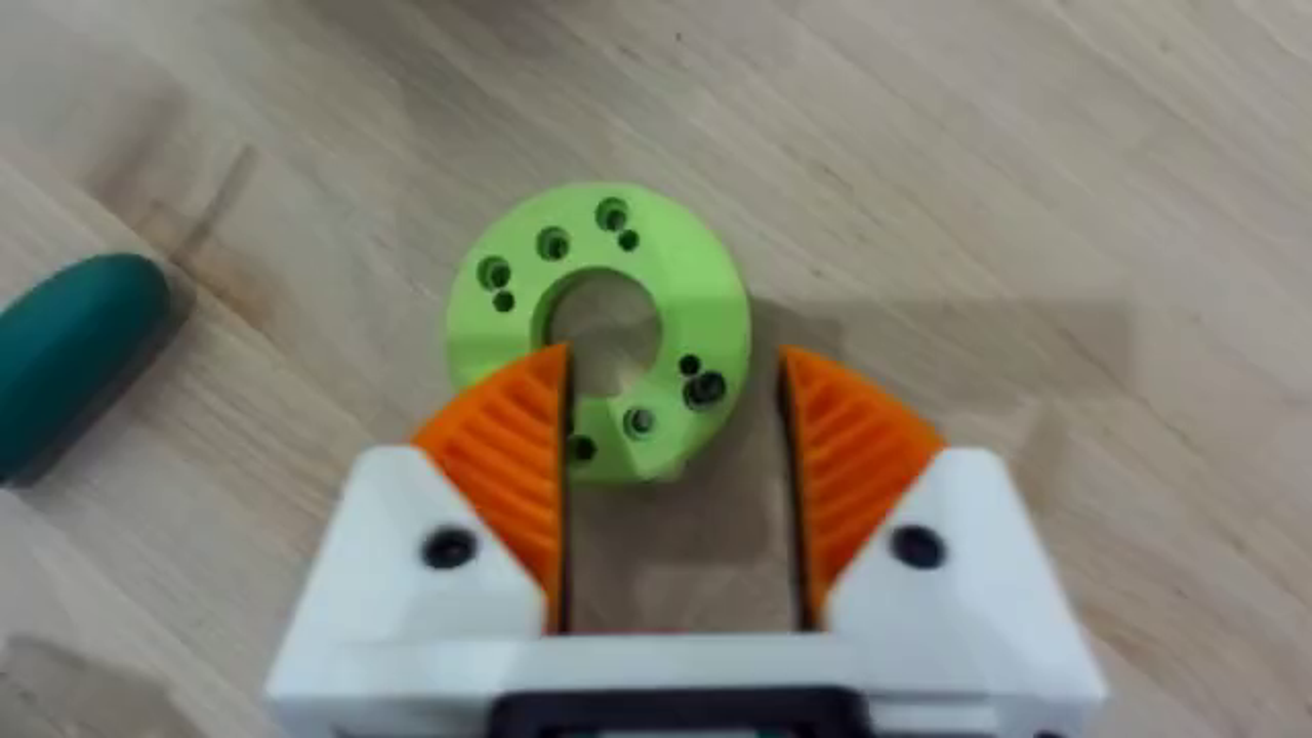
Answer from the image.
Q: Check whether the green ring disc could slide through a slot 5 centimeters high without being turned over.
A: yes
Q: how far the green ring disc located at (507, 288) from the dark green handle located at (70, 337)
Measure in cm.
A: 12.4
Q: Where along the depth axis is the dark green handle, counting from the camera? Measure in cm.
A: 21.2
